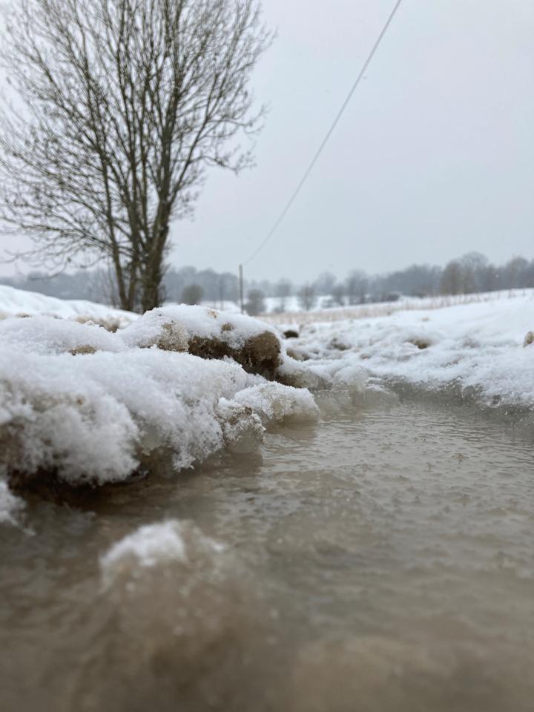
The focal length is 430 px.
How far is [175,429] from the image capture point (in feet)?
4.06

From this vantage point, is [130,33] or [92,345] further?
[130,33]

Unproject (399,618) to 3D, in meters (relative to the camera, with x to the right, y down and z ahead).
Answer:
(0.21, 0.41, 0.67)

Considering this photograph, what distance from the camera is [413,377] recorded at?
10.1 ft

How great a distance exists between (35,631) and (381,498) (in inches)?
32.1

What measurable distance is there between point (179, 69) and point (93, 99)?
1.52 m

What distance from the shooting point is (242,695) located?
526 mm

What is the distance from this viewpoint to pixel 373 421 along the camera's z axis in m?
2.15

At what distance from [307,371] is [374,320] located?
21.6ft

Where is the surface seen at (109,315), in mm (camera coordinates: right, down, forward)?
(-2614, -670, 7156)

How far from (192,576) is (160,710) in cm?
18

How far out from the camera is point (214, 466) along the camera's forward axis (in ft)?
4.36

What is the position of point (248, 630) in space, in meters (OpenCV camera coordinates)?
(-0.03, 0.39, 0.62)

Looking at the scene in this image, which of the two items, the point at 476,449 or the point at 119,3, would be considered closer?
the point at 476,449

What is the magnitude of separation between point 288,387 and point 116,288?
10426 millimetres

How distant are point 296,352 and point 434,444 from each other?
2.52 metres

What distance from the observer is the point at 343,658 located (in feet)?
1.90

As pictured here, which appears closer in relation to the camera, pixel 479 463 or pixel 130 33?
pixel 479 463

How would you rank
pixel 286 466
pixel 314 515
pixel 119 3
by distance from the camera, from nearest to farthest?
pixel 314 515 → pixel 286 466 → pixel 119 3

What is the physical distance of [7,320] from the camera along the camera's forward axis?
1.83 meters

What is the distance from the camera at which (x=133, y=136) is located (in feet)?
24.5

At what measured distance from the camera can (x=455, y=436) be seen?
6.12 ft

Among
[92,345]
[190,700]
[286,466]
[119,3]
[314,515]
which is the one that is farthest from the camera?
[119,3]
